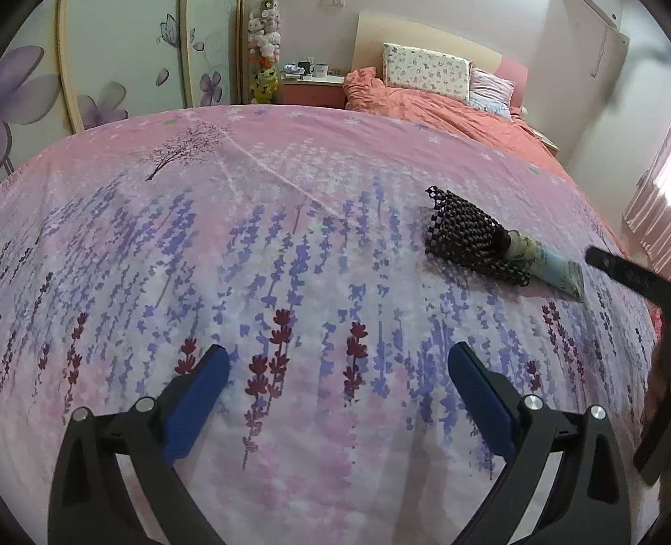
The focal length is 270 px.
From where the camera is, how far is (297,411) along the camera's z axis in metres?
0.104

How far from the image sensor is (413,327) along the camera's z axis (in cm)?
13.7

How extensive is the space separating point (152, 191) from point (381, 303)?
0.673 ft

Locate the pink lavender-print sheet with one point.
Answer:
(298,251)

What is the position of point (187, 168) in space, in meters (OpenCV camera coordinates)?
(-0.138, -0.097, 0.210)

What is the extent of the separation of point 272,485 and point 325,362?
63 millimetres

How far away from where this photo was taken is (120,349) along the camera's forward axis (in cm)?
10.4

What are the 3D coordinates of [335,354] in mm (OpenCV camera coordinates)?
(0, 39, 122)

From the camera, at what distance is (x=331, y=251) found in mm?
162

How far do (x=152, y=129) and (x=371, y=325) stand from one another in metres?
0.391

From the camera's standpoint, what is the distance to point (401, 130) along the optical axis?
0.307m

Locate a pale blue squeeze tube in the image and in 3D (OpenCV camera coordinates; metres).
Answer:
[548,269], at (0.159, -0.003, 0.155)

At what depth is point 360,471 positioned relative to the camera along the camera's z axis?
0.092 metres

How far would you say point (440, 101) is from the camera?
4.626 feet

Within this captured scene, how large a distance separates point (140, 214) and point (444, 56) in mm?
2124

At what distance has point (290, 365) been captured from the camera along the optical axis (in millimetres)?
117

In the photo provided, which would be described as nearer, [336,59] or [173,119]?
[173,119]

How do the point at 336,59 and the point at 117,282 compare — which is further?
the point at 336,59

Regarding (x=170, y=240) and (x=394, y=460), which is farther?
(x=170, y=240)
